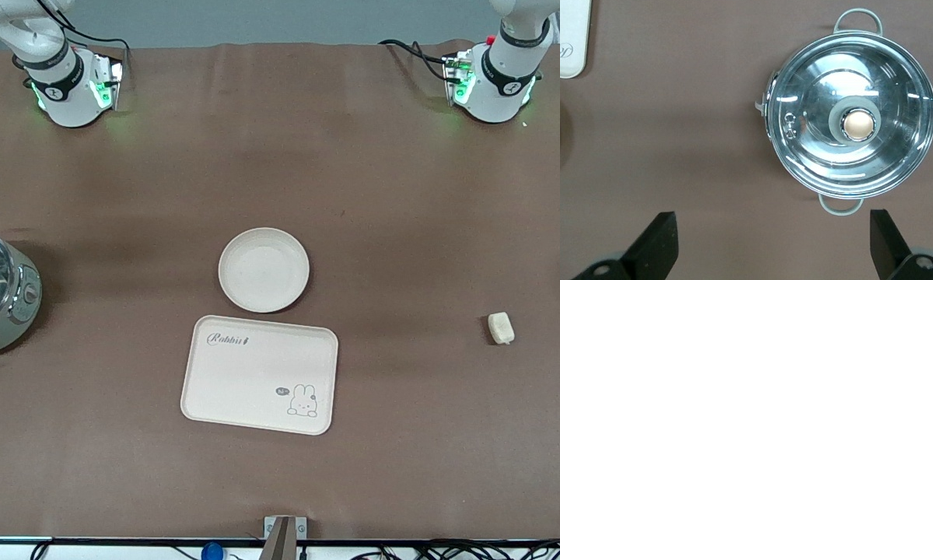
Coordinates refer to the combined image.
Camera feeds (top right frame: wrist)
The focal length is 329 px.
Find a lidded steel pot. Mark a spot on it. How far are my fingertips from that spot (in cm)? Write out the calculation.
Where the fingertips would meet: at (774, 216), depth ≈ 16.4 cm
Lidded steel pot: at (851, 117), depth ≈ 42.9 cm
Ahead = object depth - fingertip depth = 42.9 - 16.4 = 26.5 cm
Right of the fingertips ≈ 8.4 cm
Down from the fingertips ≈ -3.3 cm
Total distance = √(ahead² + right² + down²) = √(26.5² + 8.4² + (-3.3)²) = 28.0 cm
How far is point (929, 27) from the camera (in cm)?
58.7
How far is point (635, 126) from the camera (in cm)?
60.3
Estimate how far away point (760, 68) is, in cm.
59.3
